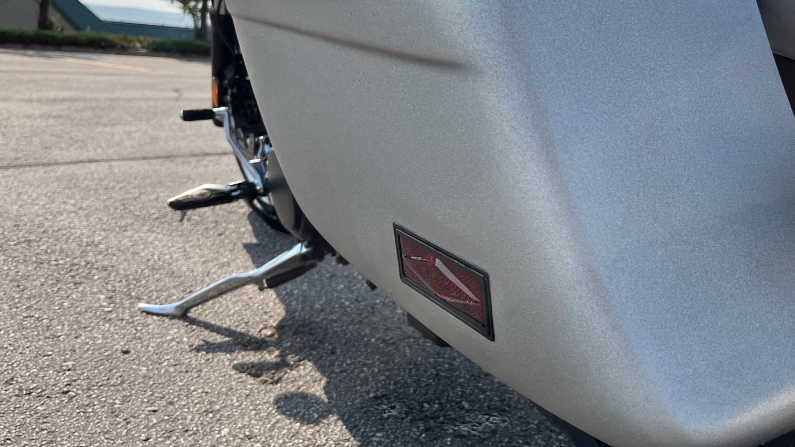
What is the distance between the camera and the silver saddlebag?
About 753 millimetres
Which one's nearer, the red reflector lens at pixel (445, 280) or the black footpeg at pixel (212, 195)?
The red reflector lens
Report the depth difference of the chrome kickstand at pixel (238, 279) with respect to the spot at pixel (747, 26).
About 595 millimetres
Depth to the spot at pixel (632, 0), please.
About 790 millimetres
